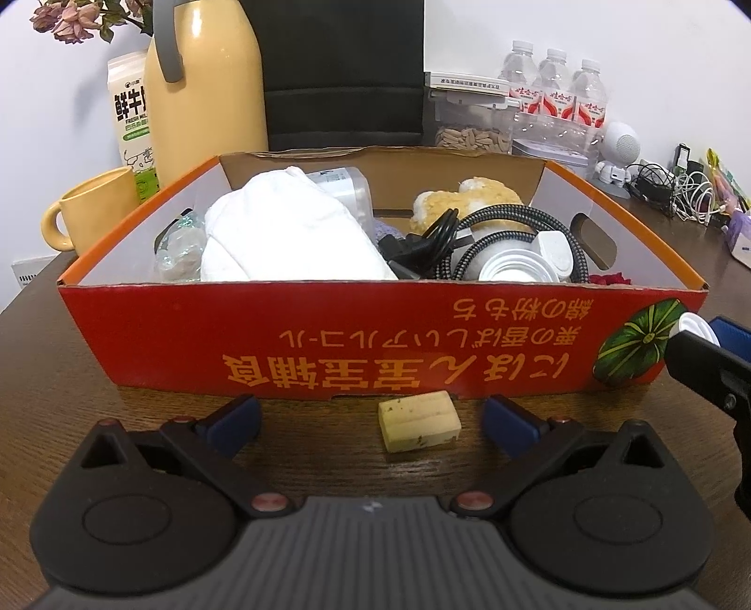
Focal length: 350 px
Operator: Next: overall length of the small pale yellow rectangular block. [centimetres] Return JSON.
Robot: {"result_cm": 3.3}
Operator: Which is the more distant of the white folded cloth and the yellow plush toy? Return JSON.
Robot: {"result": "yellow plush toy"}
Operator: please estimate depth for the red-and-orange cardboard box
[centimetres] Return JSON.
Robot: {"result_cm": 13.3}
Operator: What is the Euclidean distance between the yellow plush toy @ (474, 197) and the red-and-orange cardboard box @ (328, 347) (centimetres)? Return JSON.
Robot: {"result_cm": 14.7}
